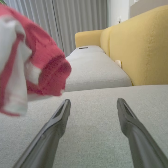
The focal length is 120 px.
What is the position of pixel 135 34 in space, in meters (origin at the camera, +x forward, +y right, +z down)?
(0.633, 0.286, -0.272)

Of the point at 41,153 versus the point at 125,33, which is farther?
the point at 125,33

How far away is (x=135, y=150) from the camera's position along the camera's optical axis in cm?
6.2

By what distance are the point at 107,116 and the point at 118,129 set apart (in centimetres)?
5.0

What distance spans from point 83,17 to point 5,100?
12.654ft

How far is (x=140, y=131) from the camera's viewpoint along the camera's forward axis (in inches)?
2.57

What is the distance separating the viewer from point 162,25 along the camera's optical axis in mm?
485

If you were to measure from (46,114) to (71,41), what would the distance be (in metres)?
3.684

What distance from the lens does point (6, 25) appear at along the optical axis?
4.73 inches

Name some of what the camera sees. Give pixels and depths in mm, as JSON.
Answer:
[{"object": "garment", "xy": [1, 63], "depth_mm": 110}, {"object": "yellow backrest", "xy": [159, 44], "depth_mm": 505}]

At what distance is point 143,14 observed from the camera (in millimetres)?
625

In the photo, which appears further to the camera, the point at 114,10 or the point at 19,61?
the point at 114,10

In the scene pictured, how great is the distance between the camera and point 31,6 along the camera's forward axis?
3.402 m

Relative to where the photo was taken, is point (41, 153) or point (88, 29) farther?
point (88, 29)

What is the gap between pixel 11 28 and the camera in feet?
0.398

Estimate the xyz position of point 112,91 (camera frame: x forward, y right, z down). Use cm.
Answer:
(41.8, 10.4, 2.7)

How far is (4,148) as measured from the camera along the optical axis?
224 mm

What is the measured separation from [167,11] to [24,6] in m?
3.992
